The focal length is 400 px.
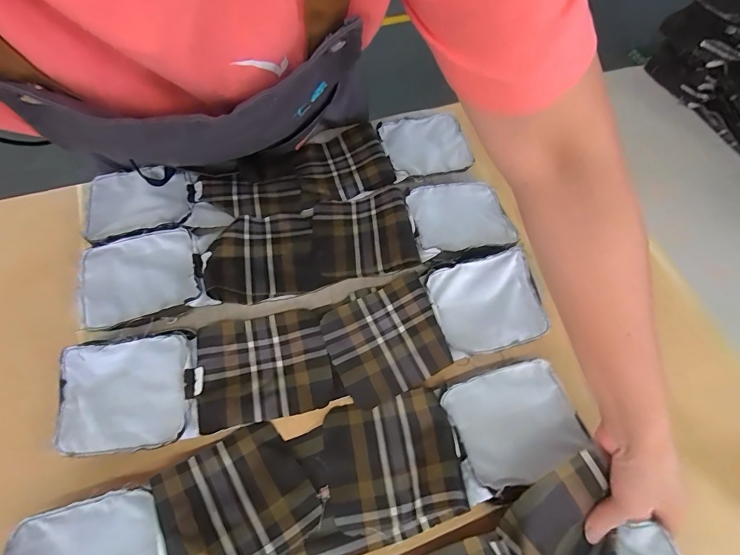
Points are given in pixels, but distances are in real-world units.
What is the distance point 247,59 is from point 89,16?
0.07 metres

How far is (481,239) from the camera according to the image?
50.0cm

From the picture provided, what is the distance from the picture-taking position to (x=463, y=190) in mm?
547

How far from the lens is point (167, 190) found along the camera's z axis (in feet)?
1.76

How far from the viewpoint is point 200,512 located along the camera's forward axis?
0.35 m

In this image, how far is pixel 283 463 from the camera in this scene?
0.39 metres

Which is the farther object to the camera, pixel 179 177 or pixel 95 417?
pixel 179 177

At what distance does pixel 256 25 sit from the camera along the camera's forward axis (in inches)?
8.39

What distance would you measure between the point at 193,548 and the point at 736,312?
85.4 centimetres

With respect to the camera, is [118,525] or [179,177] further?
[179,177]

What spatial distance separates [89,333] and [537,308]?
526mm

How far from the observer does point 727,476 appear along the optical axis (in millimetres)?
398

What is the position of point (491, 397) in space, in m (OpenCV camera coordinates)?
(0.129, 0.127, 0.419)

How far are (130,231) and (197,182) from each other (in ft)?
0.34

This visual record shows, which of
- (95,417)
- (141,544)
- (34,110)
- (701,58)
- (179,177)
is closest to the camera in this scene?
(34,110)

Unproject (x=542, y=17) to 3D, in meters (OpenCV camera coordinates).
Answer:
(0.089, -0.134, 0.203)

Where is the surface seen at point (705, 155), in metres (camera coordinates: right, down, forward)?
(0.549, -0.200, 0.647)

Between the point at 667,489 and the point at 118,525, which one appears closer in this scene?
the point at 667,489

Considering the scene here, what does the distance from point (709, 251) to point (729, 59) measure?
11.80 inches

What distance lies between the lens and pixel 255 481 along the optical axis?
14.99 inches

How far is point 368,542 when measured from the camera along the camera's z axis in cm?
35.9

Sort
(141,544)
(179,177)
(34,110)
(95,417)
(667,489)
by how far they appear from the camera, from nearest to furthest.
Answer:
(34,110) < (667,489) < (141,544) < (95,417) < (179,177)

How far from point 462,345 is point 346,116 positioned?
15.40 inches
